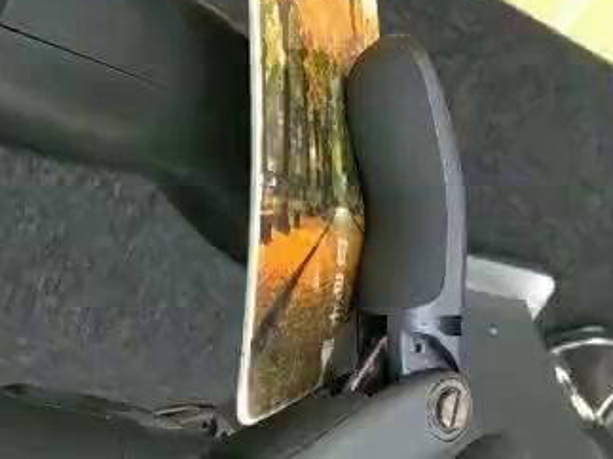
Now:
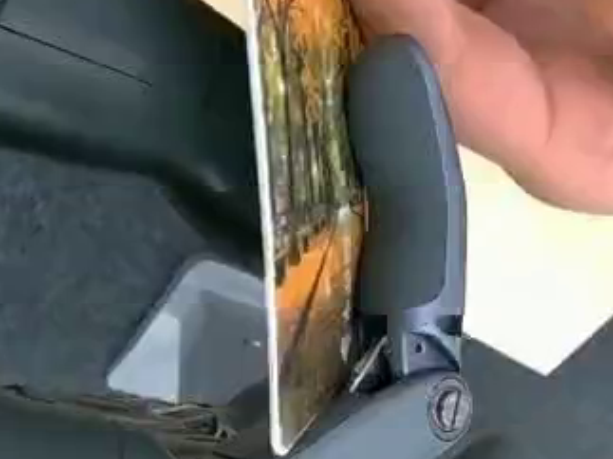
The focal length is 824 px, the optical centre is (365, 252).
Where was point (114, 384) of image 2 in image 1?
hidden
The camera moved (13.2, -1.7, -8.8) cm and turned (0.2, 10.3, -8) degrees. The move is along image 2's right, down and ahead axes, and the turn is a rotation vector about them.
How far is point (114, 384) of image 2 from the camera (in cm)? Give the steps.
Match in image 1: hidden, so can't triangulate
Estimated depth ≈ 150.3 cm
